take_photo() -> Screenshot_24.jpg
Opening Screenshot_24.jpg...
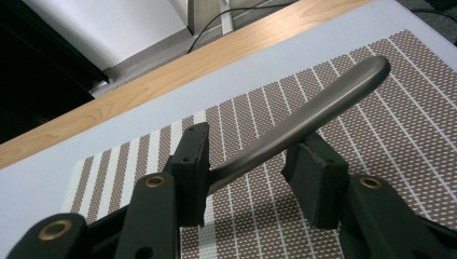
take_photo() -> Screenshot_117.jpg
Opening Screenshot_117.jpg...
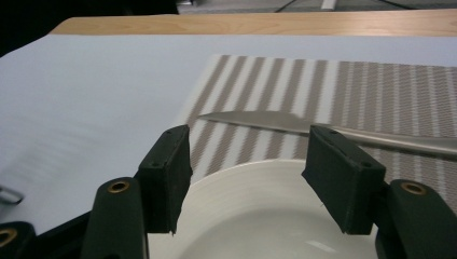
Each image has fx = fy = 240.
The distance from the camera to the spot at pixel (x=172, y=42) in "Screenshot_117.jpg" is 34.6cm.
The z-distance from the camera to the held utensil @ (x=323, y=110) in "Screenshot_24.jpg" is 7.5cm.
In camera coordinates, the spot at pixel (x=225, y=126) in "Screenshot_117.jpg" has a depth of 23.0cm.
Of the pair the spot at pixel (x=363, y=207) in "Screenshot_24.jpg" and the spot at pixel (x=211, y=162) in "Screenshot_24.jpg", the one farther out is the spot at pixel (x=211, y=162) in "Screenshot_24.jpg".
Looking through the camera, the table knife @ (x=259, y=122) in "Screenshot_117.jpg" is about 22.3cm away.
